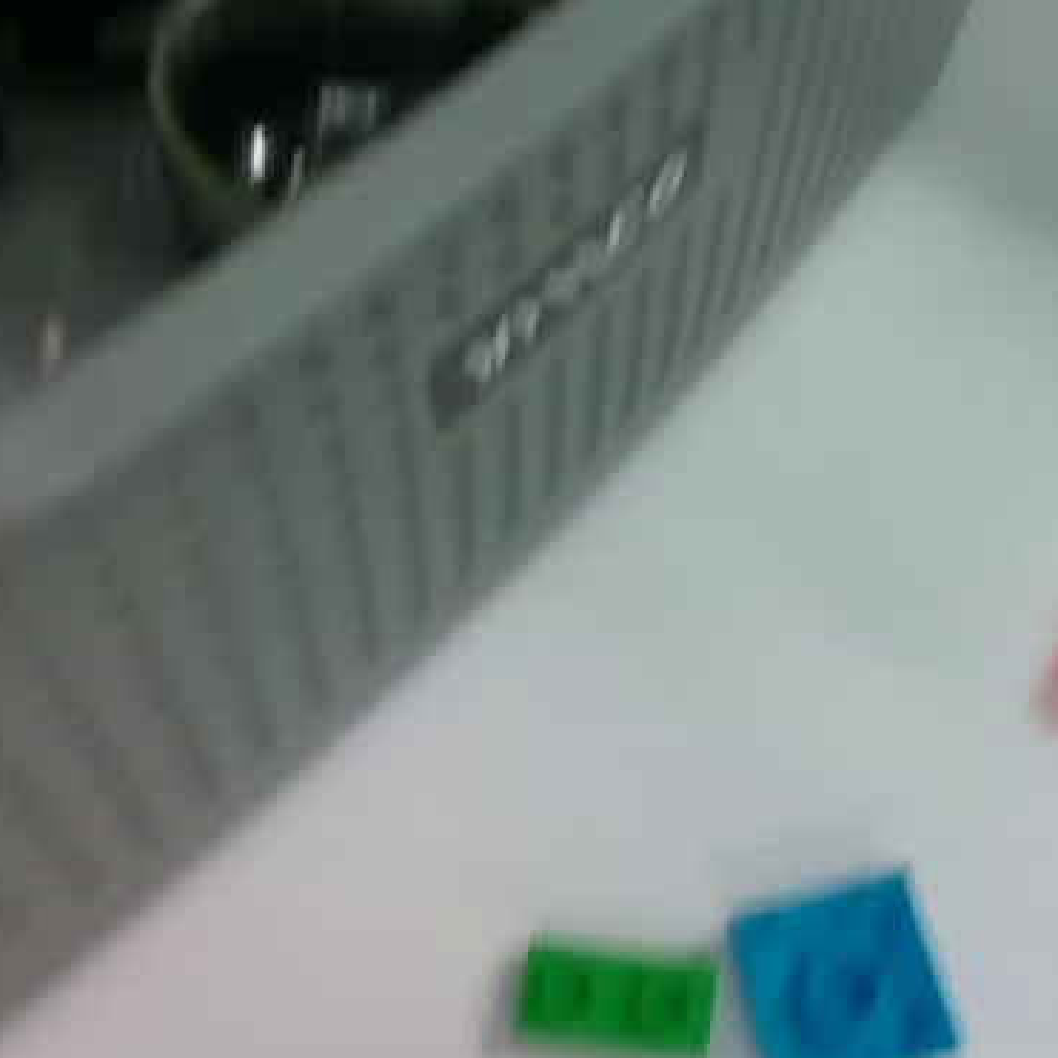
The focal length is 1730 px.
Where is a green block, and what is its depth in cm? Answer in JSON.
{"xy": [588, 996], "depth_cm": 28.1}
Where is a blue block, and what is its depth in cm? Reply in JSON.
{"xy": [836, 968], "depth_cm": 29.1}
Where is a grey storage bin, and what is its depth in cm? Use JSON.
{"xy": [195, 497], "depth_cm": 19.4}
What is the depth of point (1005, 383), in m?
0.359
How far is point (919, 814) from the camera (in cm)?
31.2
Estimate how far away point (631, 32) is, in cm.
20.5
